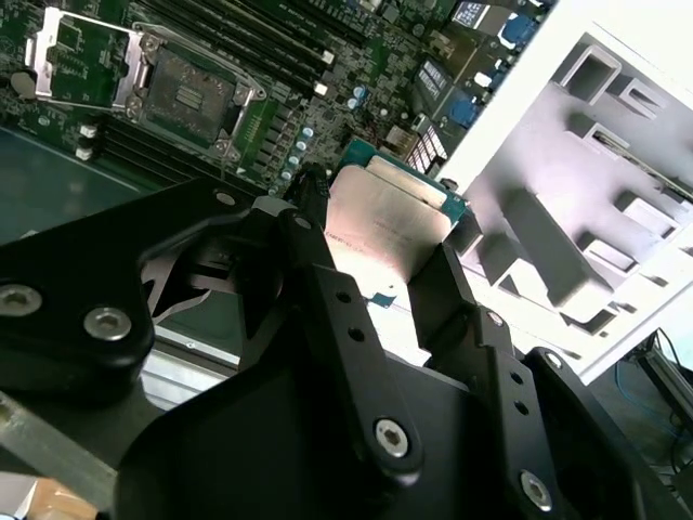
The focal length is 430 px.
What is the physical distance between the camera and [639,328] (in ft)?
1.53

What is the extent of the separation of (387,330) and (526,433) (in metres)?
0.40

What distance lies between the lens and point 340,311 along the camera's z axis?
0.277 feet

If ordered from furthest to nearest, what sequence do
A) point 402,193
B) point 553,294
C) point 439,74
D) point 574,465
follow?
point 553,294 > point 439,74 > point 402,193 > point 574,465

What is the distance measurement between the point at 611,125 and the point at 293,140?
0.26 metres

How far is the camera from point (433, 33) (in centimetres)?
26.2

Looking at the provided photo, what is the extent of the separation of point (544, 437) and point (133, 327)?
0.08 m

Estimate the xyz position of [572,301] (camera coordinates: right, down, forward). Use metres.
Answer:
(0.142, 0.028, 0.266)

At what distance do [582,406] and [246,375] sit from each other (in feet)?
0.26

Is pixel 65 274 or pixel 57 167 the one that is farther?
pixel 57 167

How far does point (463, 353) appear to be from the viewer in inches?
4.43

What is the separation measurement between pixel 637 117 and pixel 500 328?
1.048ft

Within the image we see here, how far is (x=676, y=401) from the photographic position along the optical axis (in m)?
1.02

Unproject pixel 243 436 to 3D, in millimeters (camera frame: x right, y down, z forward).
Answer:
(-15, 26, 62)

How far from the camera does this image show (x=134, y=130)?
1.117 feet

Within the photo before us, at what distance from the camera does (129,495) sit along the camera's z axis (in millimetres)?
53

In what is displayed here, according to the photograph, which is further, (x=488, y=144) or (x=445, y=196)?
(x=488, y=144)

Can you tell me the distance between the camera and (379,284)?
0.529 ft

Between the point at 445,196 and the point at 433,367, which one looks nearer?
the point at 433,367

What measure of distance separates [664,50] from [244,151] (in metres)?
0.33

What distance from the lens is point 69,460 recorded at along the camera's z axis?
0.06m

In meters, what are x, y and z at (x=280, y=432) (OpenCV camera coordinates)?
(-0.010, 0.027, 0.066)

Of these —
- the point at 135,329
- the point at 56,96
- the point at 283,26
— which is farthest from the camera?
the point at 56,96
